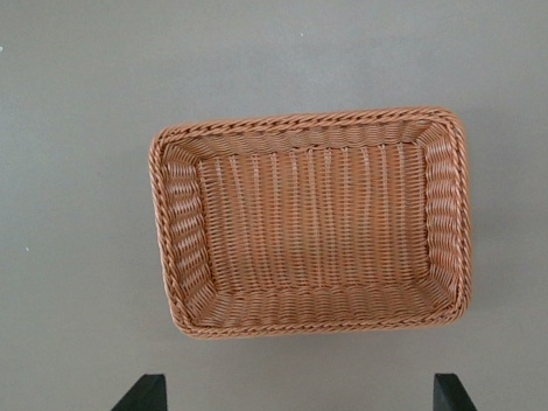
<question>distance from fingertips to the brown basket near (304, 222)? Tell me briefly.</question>
<answer>The gap from the gripper tips to the brown basket near (304, 222) is around 39.3 centimeters.</answer>
